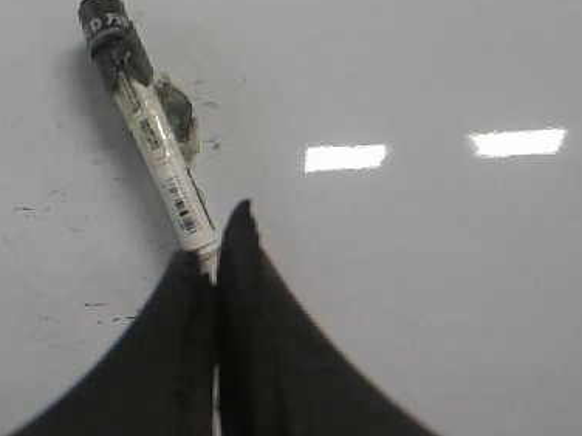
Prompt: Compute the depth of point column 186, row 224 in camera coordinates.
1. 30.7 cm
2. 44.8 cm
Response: 1. 30.7 cm

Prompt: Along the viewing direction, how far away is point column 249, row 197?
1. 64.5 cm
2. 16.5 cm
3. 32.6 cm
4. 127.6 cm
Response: 3. 32.6 cm

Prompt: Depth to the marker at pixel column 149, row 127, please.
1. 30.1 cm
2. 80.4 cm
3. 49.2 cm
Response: 1. 30.1 cm

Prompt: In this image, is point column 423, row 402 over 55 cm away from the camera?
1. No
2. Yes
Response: 1. No

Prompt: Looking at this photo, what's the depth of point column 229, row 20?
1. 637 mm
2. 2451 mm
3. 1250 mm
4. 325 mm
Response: 4. 325 mm

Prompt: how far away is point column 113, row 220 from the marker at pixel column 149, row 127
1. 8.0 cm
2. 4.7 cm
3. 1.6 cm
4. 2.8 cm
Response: 2. 4.7 cm

